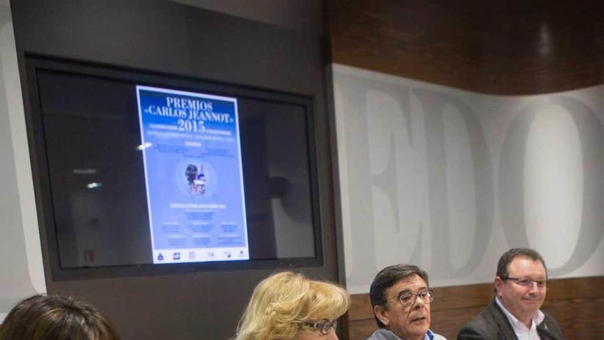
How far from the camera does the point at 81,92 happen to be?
8.83 feet

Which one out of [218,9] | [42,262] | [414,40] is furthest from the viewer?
[414,40]

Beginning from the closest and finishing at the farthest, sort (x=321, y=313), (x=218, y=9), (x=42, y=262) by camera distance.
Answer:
(x=321, y=313) → (x=42, y=262) → (x=218, y=9)

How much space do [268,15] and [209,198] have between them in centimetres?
118

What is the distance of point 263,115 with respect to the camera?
3.36 metres

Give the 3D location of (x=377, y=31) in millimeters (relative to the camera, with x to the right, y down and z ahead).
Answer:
(484, -881, 3822)

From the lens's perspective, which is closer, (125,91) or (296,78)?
(125,91)

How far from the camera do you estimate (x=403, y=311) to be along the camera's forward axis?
2227mm

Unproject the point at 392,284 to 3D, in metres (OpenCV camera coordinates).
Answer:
(0.34, 0.43, 2.28)

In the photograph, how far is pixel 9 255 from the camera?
233 centimetres

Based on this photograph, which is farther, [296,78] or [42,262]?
[296,78]

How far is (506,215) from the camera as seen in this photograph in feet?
14.5

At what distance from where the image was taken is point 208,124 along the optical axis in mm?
3107

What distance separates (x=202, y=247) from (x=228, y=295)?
0.28 m

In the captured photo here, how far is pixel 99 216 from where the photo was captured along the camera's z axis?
2.69 m

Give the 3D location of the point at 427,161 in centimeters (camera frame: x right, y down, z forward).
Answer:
(84, -6, 403)

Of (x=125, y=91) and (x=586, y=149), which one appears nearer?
(x=125, y=91)

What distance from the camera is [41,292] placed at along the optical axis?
2395 mm

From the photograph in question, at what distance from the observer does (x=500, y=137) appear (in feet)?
14.6

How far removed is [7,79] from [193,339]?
4.69 ft

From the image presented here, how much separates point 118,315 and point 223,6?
1.75m

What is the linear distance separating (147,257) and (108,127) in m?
0.63

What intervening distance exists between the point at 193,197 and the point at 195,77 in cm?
61
